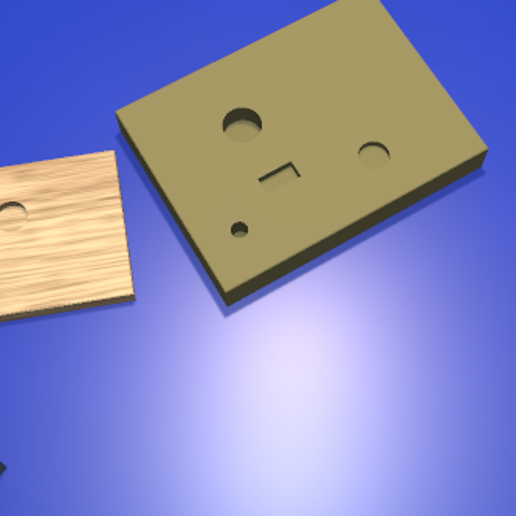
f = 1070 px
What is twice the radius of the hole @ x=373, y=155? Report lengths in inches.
approx. 0.5 inches
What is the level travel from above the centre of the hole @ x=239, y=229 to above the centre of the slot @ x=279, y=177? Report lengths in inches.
approx. 1.2 inches
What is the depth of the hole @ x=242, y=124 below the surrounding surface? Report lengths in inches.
approx. 0.4 inches
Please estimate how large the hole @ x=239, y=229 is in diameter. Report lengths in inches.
approx. 0.3 inches
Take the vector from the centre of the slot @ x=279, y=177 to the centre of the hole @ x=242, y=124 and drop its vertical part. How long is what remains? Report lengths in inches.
approx. 1.2 inches
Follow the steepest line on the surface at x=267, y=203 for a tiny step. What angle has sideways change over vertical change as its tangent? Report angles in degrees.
approx. 90 degrees
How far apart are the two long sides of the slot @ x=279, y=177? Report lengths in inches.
approx. 0.3 inches
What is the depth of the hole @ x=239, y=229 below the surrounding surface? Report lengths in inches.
approx. 0.4 inches
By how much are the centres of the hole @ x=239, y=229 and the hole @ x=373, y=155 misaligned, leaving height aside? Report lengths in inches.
approx. 2.6 inches
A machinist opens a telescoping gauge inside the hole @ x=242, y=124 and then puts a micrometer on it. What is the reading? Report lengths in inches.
approx. 0.7 inches
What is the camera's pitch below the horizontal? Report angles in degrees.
approx. 68 degrees
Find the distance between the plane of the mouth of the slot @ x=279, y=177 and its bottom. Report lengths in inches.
approx. 0.2 inches
